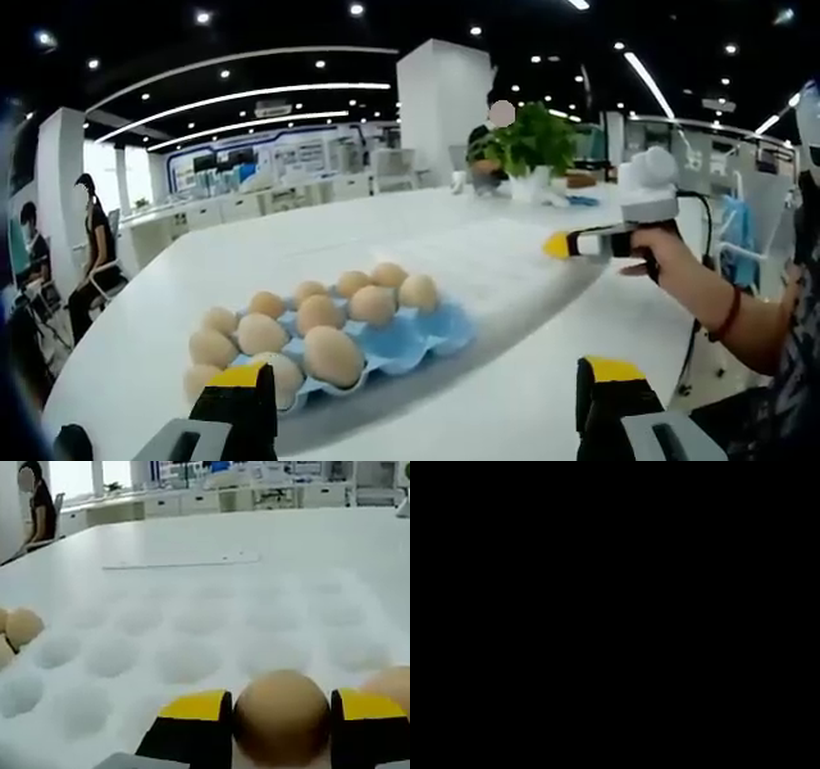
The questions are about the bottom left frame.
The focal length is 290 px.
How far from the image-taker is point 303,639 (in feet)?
0.608

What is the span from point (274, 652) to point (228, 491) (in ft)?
9.010

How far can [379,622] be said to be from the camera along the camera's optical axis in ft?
0.592

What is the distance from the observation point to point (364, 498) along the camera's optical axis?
2272 mm

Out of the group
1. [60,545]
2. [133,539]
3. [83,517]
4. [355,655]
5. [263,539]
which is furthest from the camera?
[83,517]

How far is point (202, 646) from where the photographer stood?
19.7 centimetres

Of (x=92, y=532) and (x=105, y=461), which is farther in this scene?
(x=105, y=461)

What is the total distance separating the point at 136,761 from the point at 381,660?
145 millimetres

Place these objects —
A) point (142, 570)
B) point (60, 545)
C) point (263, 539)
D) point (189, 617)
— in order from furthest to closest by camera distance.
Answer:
point (60, 545), point (263, 539), point (142, 570), point (189, 617)

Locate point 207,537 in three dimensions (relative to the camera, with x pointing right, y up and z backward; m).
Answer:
(0.002, 0.176, -0.643)

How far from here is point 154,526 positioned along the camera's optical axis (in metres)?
0.891

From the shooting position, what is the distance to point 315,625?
0.199 m

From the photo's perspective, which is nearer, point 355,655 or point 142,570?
point 355,655

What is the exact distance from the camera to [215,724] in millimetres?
87

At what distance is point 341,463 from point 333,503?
94.8cm

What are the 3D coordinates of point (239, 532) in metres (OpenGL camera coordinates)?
(0.081, 0.199, -0.666)

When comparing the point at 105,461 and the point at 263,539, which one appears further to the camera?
the point at 105,461

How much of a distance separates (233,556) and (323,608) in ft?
0.933

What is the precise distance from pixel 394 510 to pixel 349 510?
16.6 centimetres

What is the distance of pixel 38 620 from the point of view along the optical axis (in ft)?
0.789

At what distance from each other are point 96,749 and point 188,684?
0.065 meters

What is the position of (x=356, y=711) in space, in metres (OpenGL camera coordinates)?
(0.047, -0.034, -0.082)

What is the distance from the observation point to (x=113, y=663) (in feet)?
0.618
